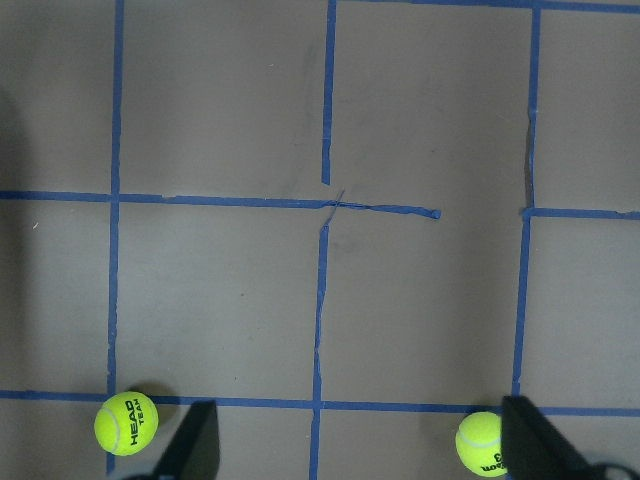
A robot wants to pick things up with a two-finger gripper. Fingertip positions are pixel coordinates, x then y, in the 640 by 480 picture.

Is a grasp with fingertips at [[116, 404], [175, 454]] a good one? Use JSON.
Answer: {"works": false, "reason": "finger_hits_object"}

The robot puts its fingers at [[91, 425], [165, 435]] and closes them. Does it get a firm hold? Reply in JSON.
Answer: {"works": true}

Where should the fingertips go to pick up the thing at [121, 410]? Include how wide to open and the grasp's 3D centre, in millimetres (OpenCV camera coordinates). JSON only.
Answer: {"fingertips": [[98, 395], [158, 445]], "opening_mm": 88, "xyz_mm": [-216, 202, 521]}

